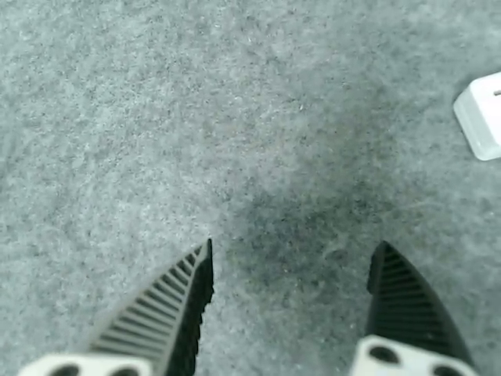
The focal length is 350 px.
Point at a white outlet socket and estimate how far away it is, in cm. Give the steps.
Location: (481, 117)
Edges: (477, 78), (477, 157)
Size in the image = 157 - 78 = 79 px
True size ≈ 2.7 cm
Distance = focal length · true size / size in the image = 350 · 2.7 / 79 = 12.0 cm
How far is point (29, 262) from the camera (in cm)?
14.8
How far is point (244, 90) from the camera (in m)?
0.14
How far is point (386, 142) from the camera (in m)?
0.14
